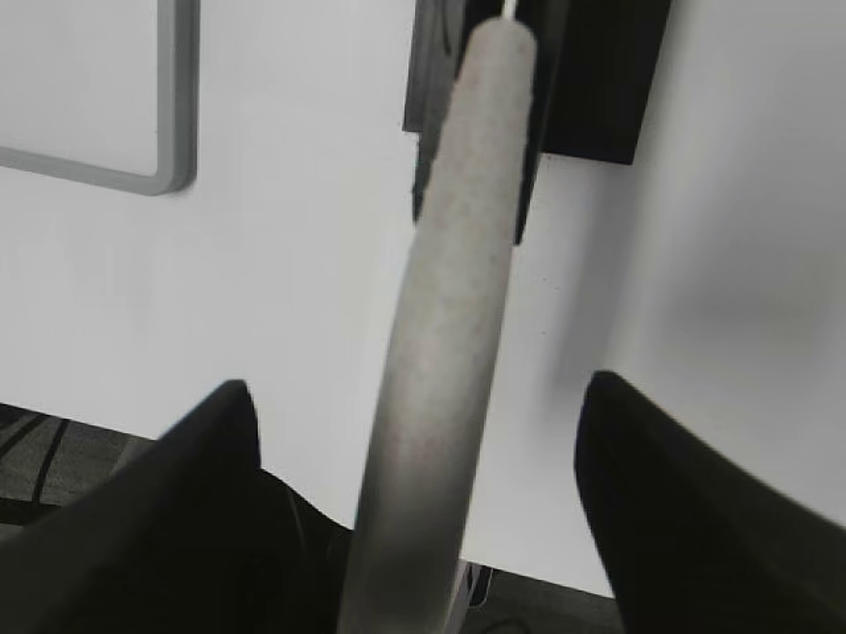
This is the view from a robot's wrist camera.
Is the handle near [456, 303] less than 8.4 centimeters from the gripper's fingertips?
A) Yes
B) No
A
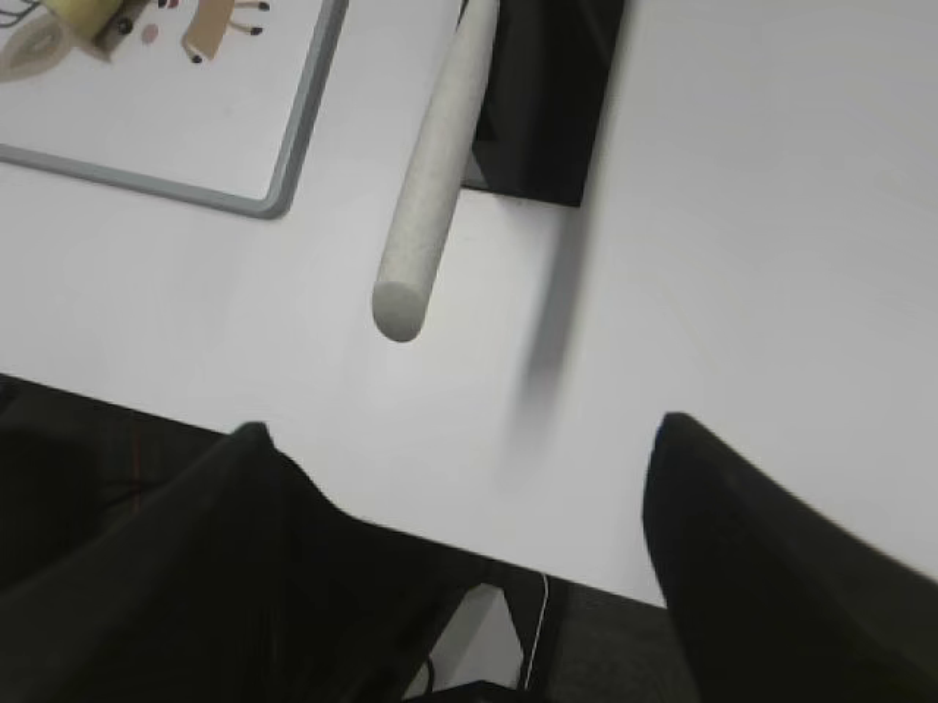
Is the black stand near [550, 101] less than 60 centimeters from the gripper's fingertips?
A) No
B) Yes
B
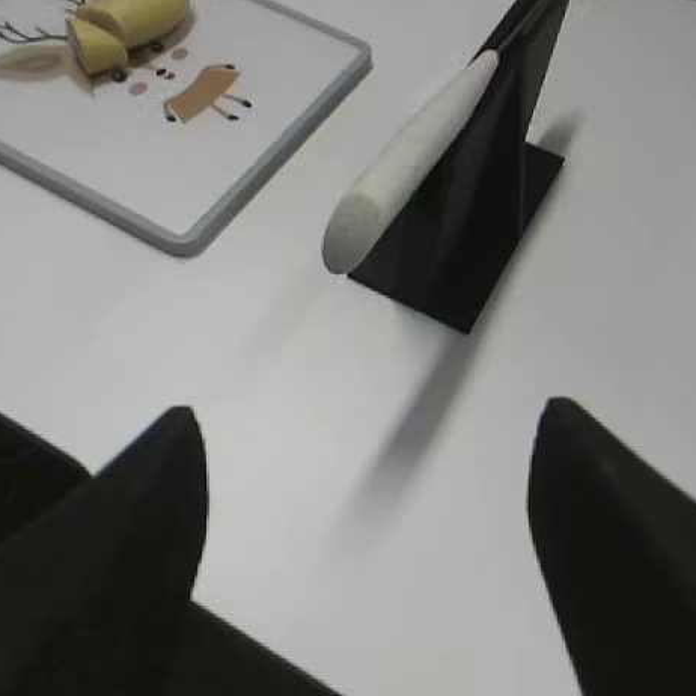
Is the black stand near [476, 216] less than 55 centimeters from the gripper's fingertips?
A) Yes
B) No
A
